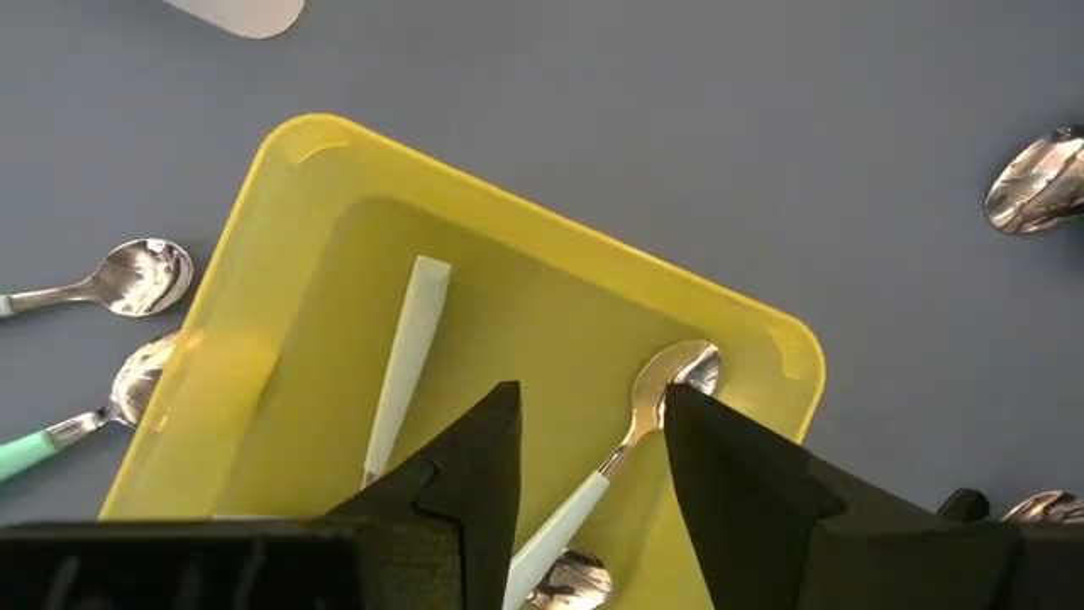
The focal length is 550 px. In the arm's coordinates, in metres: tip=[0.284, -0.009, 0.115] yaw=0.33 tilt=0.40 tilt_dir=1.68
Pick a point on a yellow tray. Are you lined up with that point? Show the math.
Yellow tray: at (305, 187)
Where the gripper would land: (546, 367)
Offset right in the image: about -0.084 m
Offset up in the image: about 0.064 m
Image right, in the arm's axes = (cos(yaw), sin(yaw)) = (cos(0.33), sin(0.33)) = (0.946, 0.324)
Image up, in the arm's axes = (-sin(yaw), cos(yaw)) = (-0.324, 0.946)
Move = offset right * image right + offset up * image up = -0.084 * (0.946, 0.324) + 0.064 * (-0.324, 0.946) = (-0.100, 0.033) m
Goal = tip + move = (0.284, -0.009) + (-0.100, 0.033) = (0.184, 0.024) m
Distance to move = sqrt((-0.100)^2 + 0.033^2) = 0.105 m
Lined up (within 0.02 m)? 0.105 >= 0.02, so no
